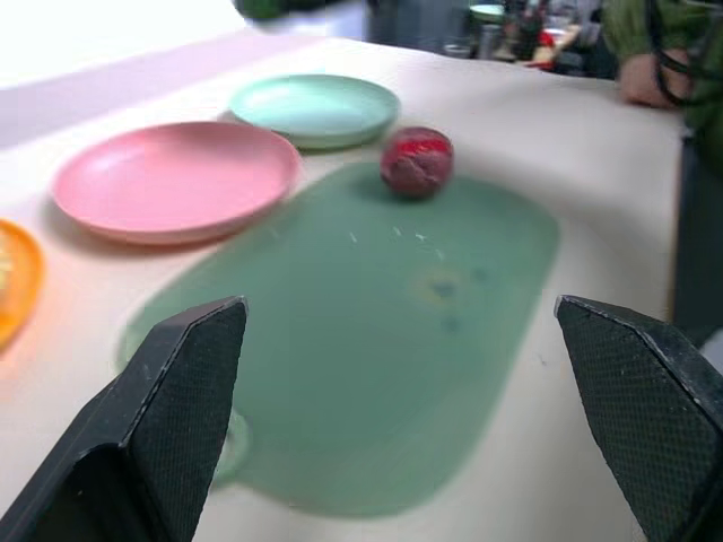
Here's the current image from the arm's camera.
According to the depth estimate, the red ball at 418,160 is 0.339 m from the camera.
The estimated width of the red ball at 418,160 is 0.055 m.
